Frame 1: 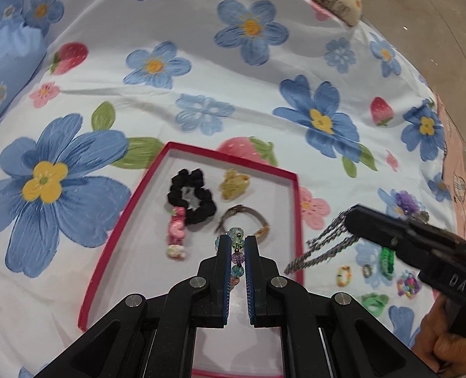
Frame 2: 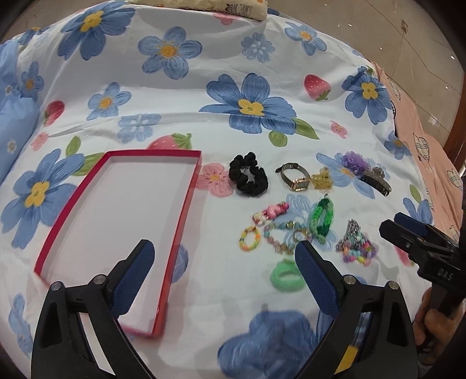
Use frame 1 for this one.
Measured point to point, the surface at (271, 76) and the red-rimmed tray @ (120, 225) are 45 cm apart.
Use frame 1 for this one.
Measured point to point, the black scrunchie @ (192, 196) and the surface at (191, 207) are 2 cm apart.
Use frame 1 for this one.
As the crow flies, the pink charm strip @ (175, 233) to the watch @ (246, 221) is 10 cm.
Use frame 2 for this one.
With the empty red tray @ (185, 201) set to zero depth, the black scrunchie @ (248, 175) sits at 6 cm.
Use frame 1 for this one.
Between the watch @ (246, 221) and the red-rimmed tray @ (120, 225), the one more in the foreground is the red-rimmed tray.
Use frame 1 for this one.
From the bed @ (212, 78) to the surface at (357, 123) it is 45 cm.
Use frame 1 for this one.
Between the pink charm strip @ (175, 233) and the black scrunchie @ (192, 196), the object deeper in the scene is the black scrunchie.
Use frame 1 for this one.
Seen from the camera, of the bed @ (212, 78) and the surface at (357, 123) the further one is the surface at (357, 123).
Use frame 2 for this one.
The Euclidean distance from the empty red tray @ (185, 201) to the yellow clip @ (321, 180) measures 24 cm.
